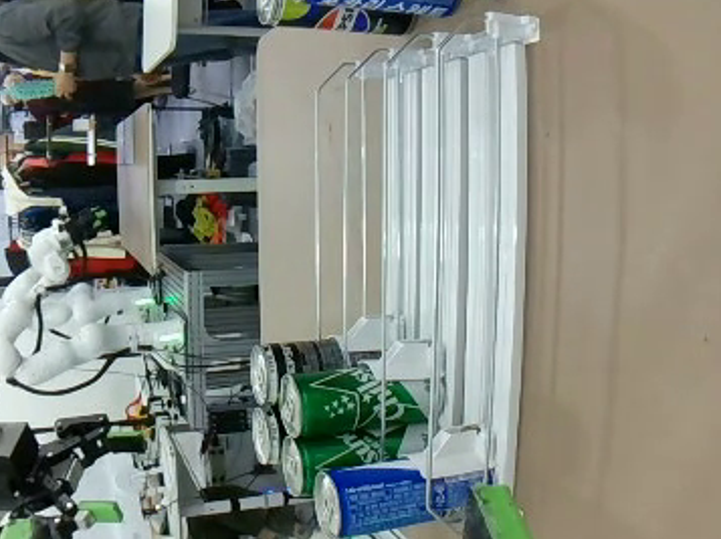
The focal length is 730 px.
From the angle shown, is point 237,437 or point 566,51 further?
point 237,437

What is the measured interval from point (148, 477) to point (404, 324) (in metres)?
2.49

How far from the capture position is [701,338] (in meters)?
0.38

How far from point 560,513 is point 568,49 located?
31.8cm

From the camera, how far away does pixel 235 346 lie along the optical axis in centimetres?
271.2

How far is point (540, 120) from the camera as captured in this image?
501 millimetres

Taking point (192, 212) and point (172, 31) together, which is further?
point (192, 212)

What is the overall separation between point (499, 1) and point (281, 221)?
1.894 feet

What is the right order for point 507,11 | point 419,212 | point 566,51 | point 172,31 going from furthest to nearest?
point 172,31 > point 419,212 > point 507,11 > point 566,51

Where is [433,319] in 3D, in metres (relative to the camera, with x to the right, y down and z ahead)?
(0.064, 0.044, 0.641)

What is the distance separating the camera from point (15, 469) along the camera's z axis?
0.60 metres

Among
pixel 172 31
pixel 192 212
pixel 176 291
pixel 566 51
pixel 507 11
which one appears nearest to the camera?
pixel 566 51

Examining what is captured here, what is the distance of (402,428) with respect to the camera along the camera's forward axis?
60.8 cm

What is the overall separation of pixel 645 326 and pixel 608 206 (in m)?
0.08

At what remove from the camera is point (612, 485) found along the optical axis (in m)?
0.44

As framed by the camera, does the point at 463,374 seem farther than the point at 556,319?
Yes

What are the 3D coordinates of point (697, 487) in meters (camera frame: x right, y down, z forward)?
(0.193, 0.119, 0.374)

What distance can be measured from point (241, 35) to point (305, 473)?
1.74 meters

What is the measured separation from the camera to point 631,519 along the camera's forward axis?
0.42 metres

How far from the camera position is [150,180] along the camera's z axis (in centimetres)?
243.0

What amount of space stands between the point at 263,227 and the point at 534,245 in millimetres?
673

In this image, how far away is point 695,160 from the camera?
375 millimetres

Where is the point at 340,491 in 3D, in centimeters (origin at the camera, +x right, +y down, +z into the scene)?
(-1.3, 15.5, 49.8)
